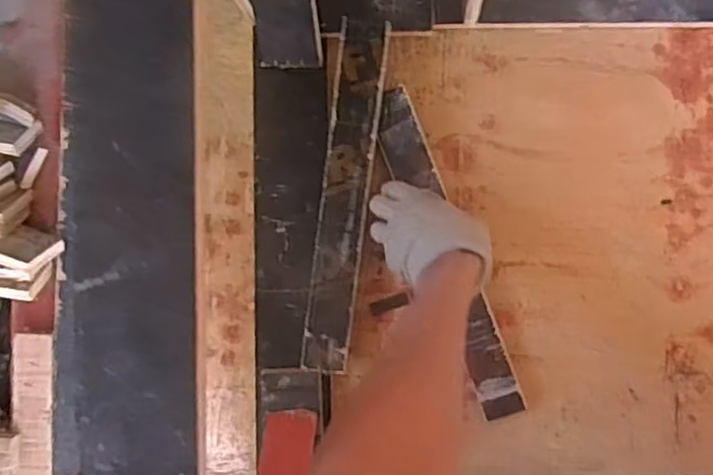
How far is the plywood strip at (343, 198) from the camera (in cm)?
69.1
